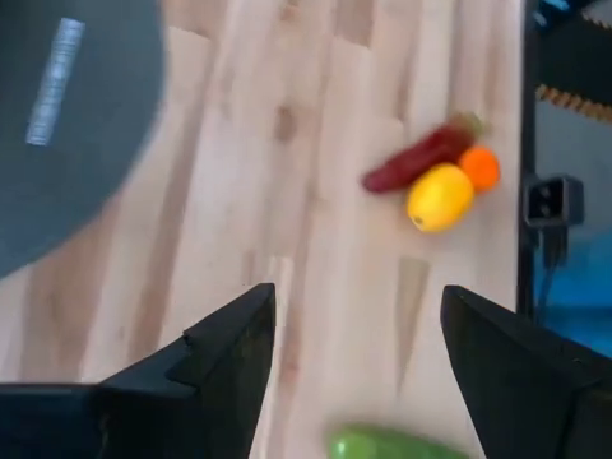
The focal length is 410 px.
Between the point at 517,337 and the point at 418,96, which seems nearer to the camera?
the point at 517,337

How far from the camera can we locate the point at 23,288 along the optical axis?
27.4cm

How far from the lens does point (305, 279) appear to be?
1.085 feet

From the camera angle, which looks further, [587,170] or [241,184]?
[587,170]

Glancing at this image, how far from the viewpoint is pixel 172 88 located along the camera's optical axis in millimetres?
325

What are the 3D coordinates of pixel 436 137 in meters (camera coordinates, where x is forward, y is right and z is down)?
(0.354, 0.114, -0.080)

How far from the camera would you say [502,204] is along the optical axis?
405 millimetres

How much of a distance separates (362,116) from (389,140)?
33mm

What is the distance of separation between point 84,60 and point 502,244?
1.281 feet

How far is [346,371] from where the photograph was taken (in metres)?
0.33

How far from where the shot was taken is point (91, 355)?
0.28 meters

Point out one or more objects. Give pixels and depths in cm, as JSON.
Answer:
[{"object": "lemon", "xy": [440, 196], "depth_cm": 33.3}]

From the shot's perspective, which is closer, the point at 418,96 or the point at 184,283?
the point at 184,283

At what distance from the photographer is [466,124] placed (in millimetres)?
364

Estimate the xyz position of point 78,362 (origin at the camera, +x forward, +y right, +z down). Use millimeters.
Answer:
(276, -149, 87)

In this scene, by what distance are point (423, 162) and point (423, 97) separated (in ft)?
0.29

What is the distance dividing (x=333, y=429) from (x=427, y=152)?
238 millimetres

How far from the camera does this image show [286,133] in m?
0.35
